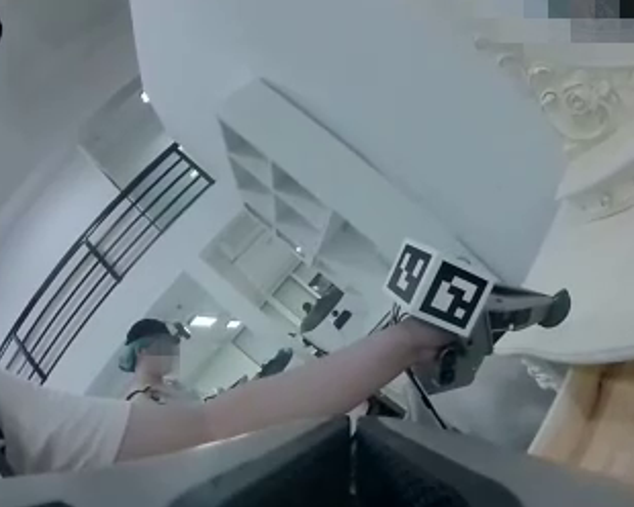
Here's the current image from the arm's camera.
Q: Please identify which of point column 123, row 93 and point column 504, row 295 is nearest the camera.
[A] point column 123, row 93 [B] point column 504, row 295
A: B
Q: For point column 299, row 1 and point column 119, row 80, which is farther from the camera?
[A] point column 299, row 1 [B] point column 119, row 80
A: B
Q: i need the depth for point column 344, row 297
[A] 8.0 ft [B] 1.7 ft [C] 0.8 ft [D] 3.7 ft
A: A
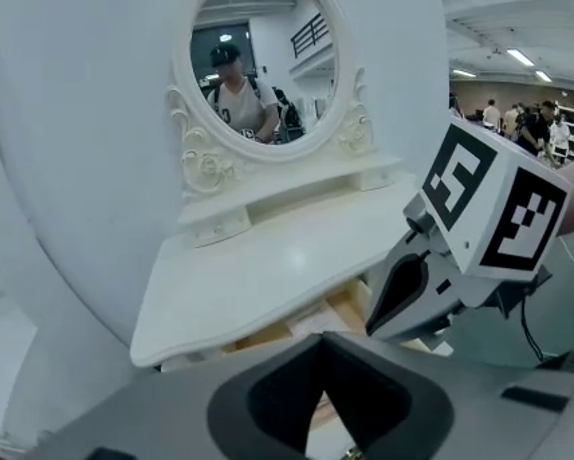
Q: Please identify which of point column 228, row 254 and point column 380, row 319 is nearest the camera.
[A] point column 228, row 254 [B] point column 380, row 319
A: B
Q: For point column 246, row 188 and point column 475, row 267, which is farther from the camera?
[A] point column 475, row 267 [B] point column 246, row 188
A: B
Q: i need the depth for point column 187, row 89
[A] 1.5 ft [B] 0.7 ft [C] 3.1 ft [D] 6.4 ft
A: A
